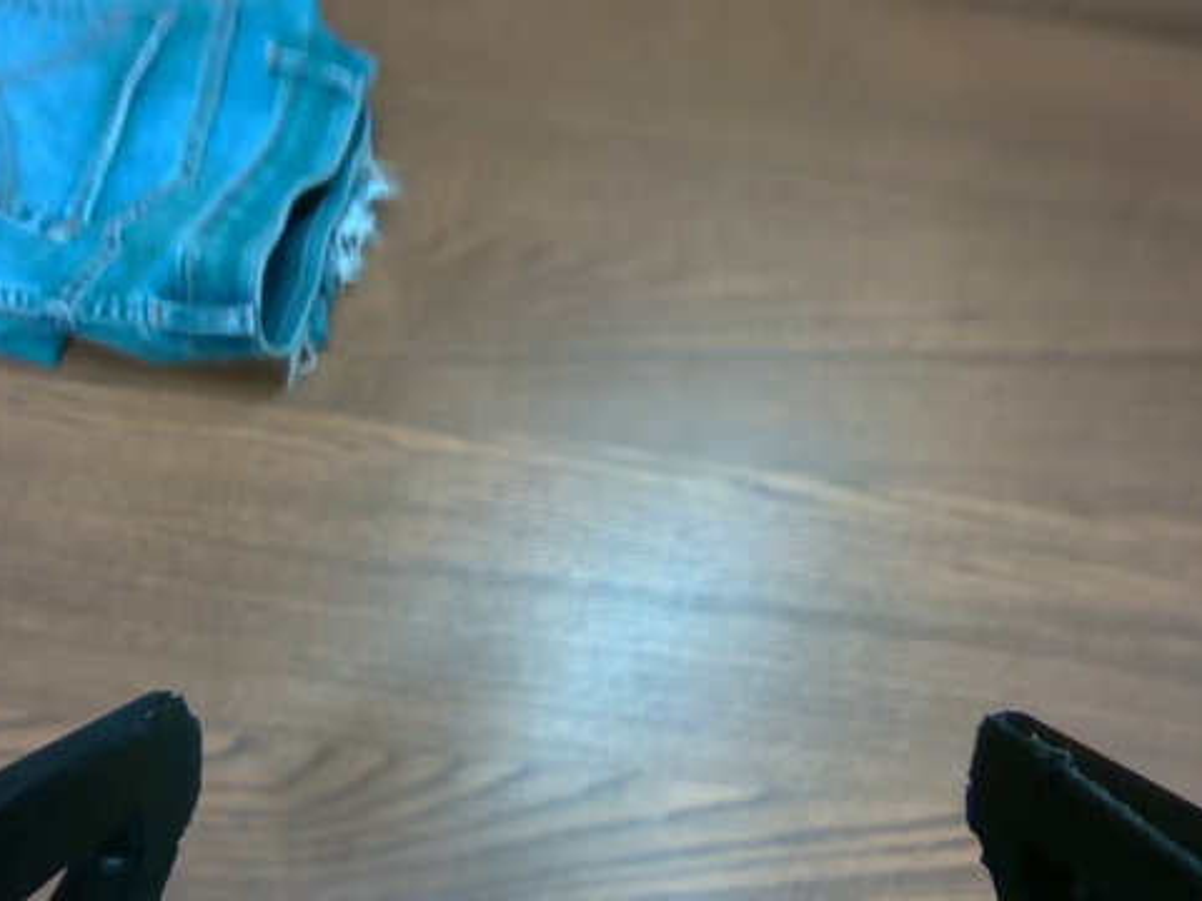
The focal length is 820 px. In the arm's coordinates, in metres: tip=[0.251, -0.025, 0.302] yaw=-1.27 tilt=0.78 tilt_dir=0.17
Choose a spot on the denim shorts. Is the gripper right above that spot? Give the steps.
Denim shorts: at (123, 183)
Spot straight below the gripper: (503, 723)
Offset right in the picture ≈ -0.199 m
Offset up in the picture ≈ 0.251 m
Picture right, in the arm's axes = (cos(yaw), sin(yaw)) = (cos(-1.27), sin(-1.27)) = (0.296, -0.955)
Picture up, in the arm's axes = (-sin(yaw), cos(yaw)) = (0.955, 0.296)
Move = offset right · picture right + offset up · picture up = -0.199 · (0.296, -0.955) + 0.251 · (0.955, 0.296) = (0.181, 0.264) m
Goal = tip + move = (0.251, -0.025) + (0.181, 0.264) = (0.432, 0.239) m
Length of the move = √(0.181² + 0.264²) = 0.320 m
Lined up (within 0.02 m)? 0.320 ≥ 0.02, so no
